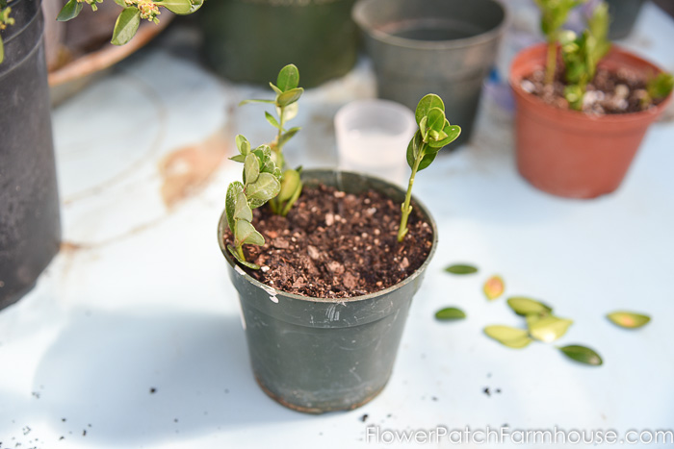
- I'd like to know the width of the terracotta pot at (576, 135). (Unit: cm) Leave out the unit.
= 10.0
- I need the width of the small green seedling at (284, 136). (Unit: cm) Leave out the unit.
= 3.1
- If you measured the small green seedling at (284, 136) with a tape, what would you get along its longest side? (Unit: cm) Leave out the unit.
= 7.1
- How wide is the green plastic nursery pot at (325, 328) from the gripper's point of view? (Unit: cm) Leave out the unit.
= 11.6
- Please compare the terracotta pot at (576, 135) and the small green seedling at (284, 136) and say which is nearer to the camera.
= small green seedling
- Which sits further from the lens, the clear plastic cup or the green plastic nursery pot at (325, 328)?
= clear plastic cup
